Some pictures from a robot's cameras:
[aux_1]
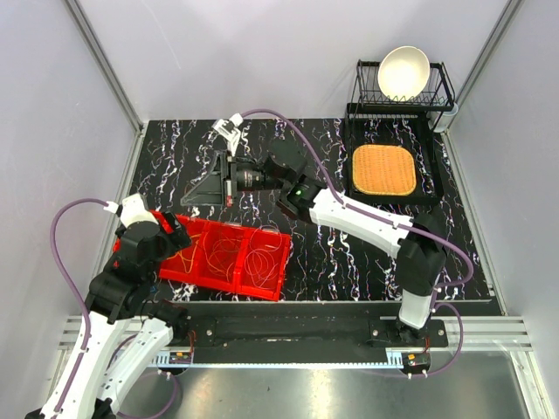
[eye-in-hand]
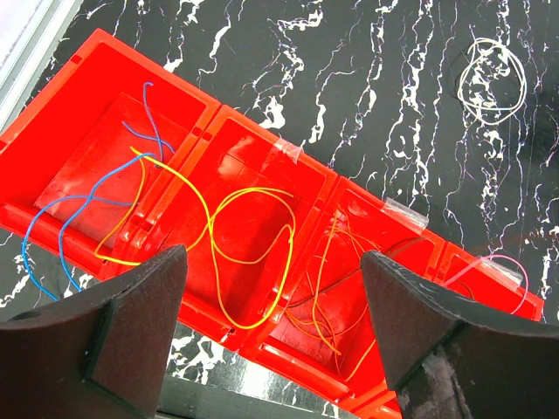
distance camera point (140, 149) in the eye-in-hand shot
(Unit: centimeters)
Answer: 34.5
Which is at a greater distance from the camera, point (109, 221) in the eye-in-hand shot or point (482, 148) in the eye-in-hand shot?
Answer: point (482, 148) in the eye-in-hand shot
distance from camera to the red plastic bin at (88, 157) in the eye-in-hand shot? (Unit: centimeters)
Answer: 33.3
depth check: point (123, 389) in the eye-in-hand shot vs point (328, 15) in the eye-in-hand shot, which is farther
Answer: point (328, 15) in the eye-in-hand shot
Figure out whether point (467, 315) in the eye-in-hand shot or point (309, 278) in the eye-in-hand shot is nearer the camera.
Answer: point (467, 315) in the eye-in-hand shot
